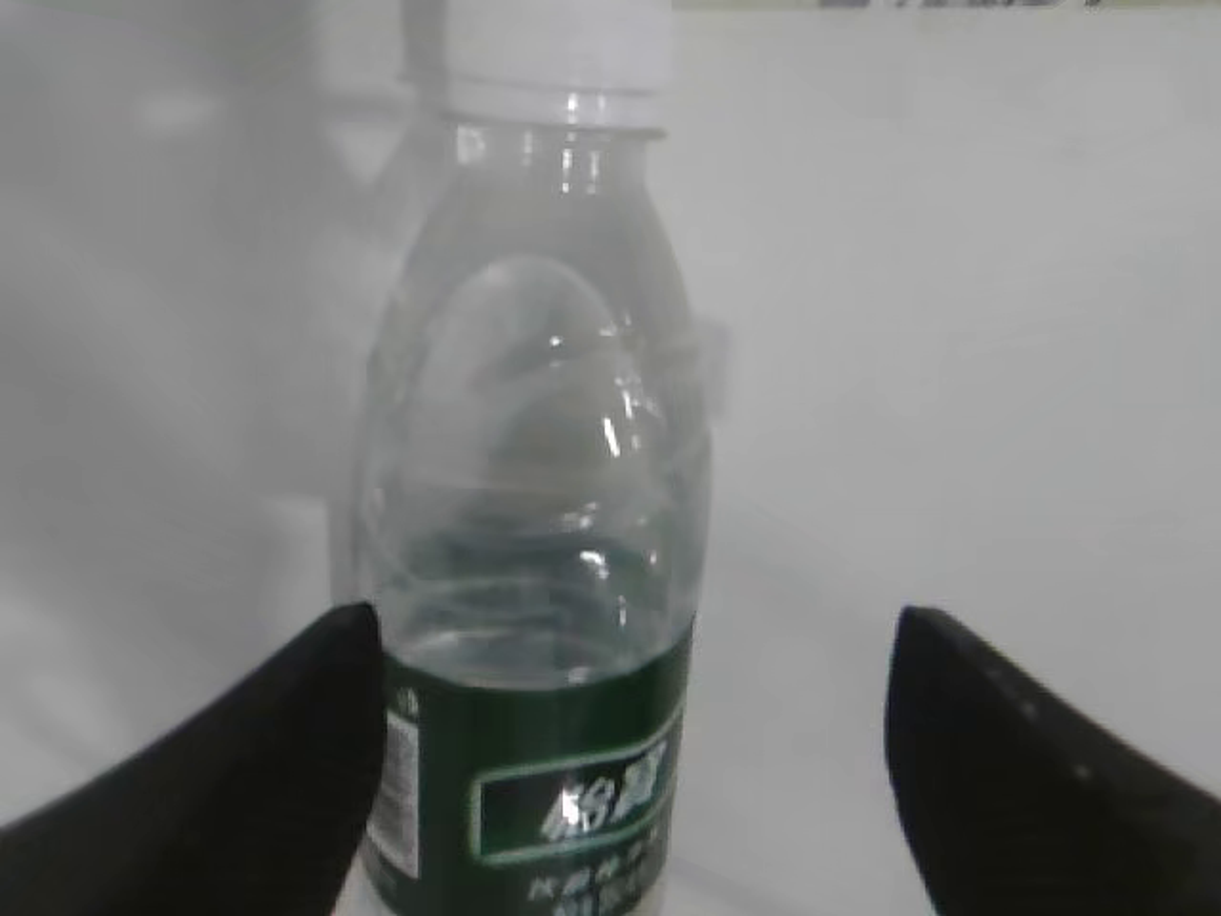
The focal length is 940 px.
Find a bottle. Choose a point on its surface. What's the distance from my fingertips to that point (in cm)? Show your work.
Where the fingertips would meet: at (632, 700), depth ≈ 12.0 cm
Bottle: at (537, 443), depth ≈ 18.4 cm
Ahead = object depth − fingertip depth = 18.4 − 12.0 = 6.4 cm
Right of the fingertips ≈ -1.7 cm
Down from the fingertips ≈ -3.1 cm
Straight-line distance = √(ahead² + right² + down²) = √(6.4² + (-1.7)² + (-3.1)²) = 7.3 cm
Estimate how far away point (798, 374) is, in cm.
17.6
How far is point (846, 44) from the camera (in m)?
0.153
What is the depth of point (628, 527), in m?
0.190
